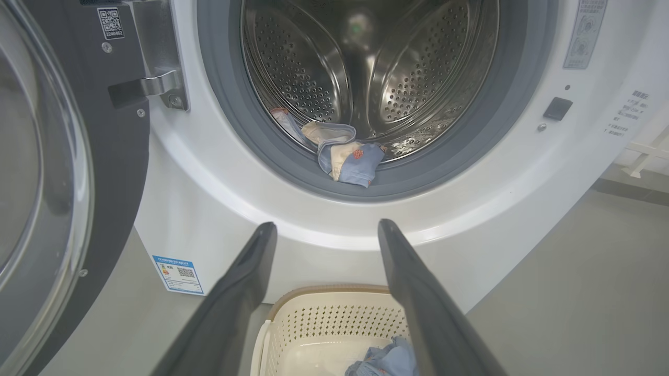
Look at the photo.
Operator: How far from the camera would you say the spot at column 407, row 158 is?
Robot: 13.6in
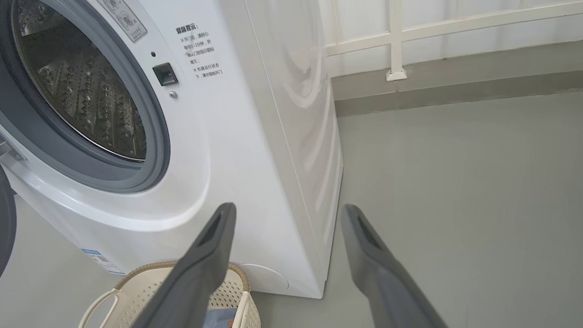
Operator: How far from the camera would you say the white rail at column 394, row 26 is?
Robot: 35.2in
